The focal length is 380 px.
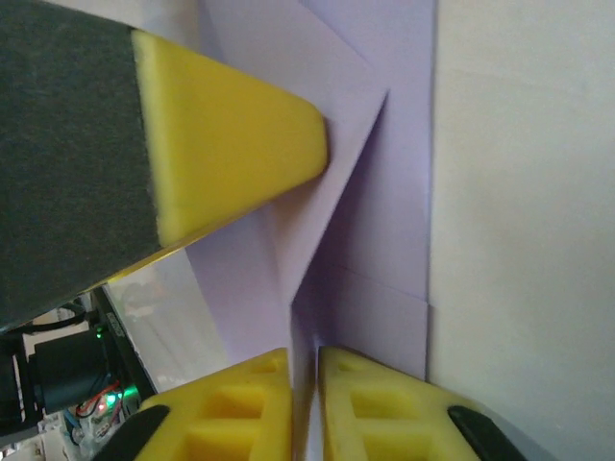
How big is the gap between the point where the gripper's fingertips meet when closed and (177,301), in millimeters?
129

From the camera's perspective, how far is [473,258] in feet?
0.211

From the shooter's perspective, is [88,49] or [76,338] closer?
[88,49]

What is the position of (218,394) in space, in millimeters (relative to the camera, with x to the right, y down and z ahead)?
(-17, 31, 72)

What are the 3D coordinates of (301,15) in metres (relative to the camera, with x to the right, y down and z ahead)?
(-0.001, -0.051, 0.089)

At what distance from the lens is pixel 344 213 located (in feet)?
0.289

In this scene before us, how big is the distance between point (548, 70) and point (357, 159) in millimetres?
38

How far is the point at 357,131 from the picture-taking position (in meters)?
0.079

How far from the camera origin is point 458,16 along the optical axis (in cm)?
6.0

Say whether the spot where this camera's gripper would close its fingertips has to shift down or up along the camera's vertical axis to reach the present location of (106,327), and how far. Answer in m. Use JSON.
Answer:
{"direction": "down", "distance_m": 0.060}

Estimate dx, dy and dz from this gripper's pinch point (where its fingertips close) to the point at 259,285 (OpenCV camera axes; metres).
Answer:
(-0.017, -0.015, 0.032)

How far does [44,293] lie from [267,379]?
41 mm

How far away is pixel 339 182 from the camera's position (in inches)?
3.28

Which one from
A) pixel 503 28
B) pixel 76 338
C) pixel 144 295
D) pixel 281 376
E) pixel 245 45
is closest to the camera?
pixel 503 28

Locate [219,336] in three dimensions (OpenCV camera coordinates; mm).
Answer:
(-37, 45, 162)

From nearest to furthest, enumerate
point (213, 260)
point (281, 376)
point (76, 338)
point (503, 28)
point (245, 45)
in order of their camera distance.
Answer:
point (503, 28) → point (281, 376) → point (245, 45) → point (213, 260) → point (76, 338)

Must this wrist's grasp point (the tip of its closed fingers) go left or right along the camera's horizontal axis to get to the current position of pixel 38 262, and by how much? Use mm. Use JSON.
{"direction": "left", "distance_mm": 42}

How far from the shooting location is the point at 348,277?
3.54 inches

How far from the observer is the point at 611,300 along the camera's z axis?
5.0cm

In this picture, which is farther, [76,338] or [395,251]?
[76,338]

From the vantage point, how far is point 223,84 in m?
0.064

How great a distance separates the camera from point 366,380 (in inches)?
2.88

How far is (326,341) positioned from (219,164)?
2.29 inches

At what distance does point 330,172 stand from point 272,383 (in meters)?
0.046

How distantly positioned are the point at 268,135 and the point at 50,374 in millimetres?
342
